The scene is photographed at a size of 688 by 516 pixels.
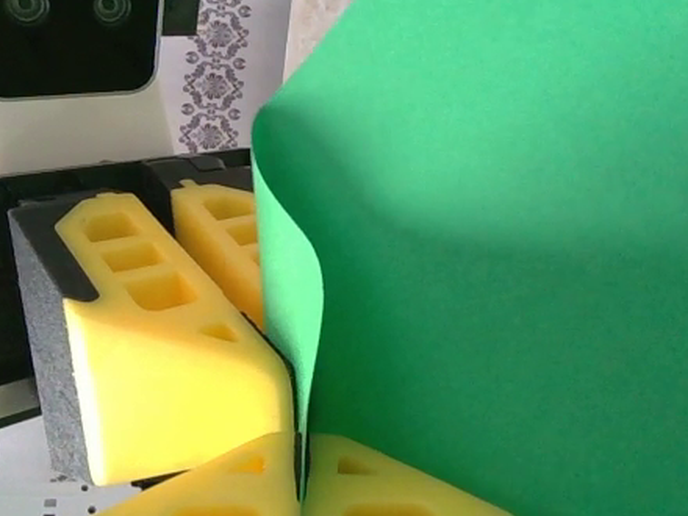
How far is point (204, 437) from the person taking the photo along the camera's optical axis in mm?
100

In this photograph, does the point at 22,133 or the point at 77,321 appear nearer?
the point at 77,321

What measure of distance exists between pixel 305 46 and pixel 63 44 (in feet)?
1.648

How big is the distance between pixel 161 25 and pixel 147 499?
4.67 inches

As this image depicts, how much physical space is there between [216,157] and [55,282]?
0.231 ft

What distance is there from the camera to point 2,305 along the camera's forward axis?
0.460 feet

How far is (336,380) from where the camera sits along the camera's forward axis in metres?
0.099

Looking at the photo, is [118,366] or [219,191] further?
[219,191]

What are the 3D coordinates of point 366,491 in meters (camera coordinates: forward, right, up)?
(0.073, 0.003, -0.027)

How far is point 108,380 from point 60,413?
27mm

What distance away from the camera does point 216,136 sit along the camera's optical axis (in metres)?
0.723

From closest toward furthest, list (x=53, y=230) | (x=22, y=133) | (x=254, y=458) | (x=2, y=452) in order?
(x=254, y=458) < (x=53, y=230) < (x=22, y=133) < (x=2, y=452)

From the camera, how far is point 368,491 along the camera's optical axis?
0.073 m

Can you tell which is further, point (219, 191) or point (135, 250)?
point (219, 191)

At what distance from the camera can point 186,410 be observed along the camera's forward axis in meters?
0.099

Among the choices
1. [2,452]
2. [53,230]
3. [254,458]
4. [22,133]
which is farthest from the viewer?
[2,452]

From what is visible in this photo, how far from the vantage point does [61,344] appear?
10.4 centimetres

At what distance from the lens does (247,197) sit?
0.141m

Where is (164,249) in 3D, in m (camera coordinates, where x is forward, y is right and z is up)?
(0.116, -0.035, 0.002)

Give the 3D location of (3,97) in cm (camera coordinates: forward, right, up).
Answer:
(13.1, -7.6, 3.6)

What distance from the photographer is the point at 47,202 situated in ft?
0.410

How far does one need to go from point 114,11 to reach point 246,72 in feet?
1.970

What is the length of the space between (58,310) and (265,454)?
0.046 m
